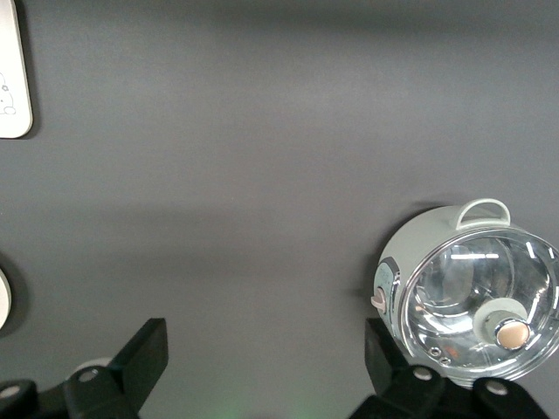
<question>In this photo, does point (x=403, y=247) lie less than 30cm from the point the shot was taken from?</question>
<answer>no</answer>
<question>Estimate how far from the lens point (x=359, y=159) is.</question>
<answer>54.3cm</answer>
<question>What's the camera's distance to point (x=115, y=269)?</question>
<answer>59.3cm</answer>
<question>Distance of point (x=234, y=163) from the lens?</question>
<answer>54.6cm</answer>
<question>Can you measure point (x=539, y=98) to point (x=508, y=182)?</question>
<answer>13.4cm</answer>
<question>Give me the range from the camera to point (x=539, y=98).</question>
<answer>51.8cm</answer>
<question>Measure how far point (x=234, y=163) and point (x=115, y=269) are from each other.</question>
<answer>28.5cm</answer>
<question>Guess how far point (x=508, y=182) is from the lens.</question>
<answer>55.1cm</answer>
